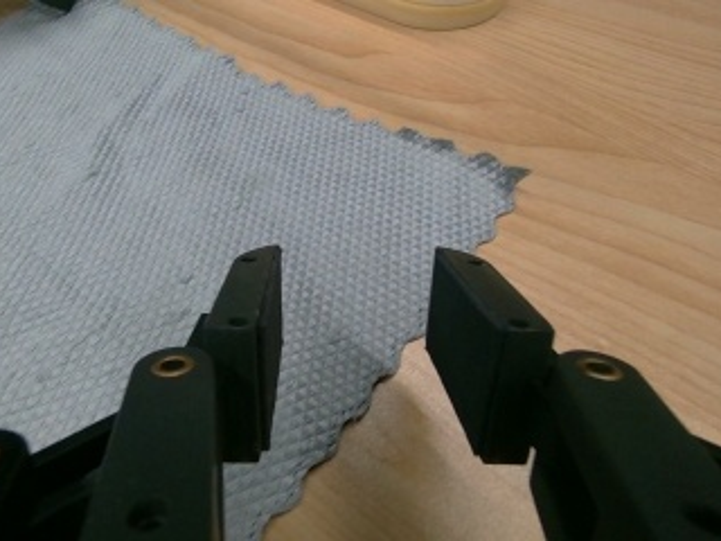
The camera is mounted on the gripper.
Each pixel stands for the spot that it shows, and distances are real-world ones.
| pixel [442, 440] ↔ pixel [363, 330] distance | 0.03 metres |
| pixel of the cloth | [66, 204] |
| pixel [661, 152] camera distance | 0.18 metres |
